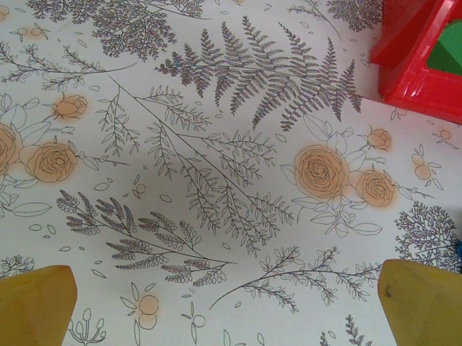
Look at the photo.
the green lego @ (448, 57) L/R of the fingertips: right
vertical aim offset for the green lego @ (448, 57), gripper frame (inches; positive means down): -1.9
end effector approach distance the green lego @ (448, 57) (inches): 6.5
